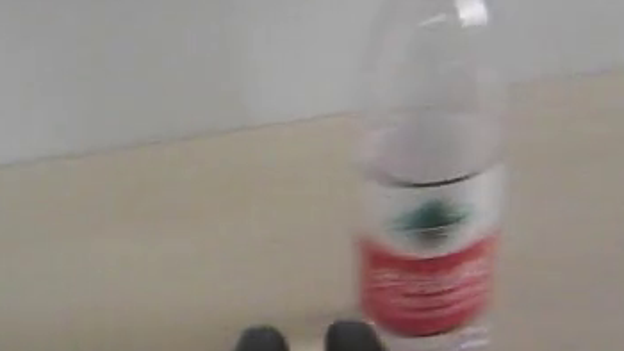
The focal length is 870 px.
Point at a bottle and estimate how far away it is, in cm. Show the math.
Location: (434, 154)
Endpoints: (362, 138), (503, 138)
Size in the image = 503 − 362 = 141 px
Physical size ≈ 6.2 cm
Distance = focal length × physical size ÷ size in the image = 870 × 6.2 ÷ 141 = 38.3 cm
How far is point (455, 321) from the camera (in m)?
0.43
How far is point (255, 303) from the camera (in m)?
0.51
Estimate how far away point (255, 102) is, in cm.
66.1
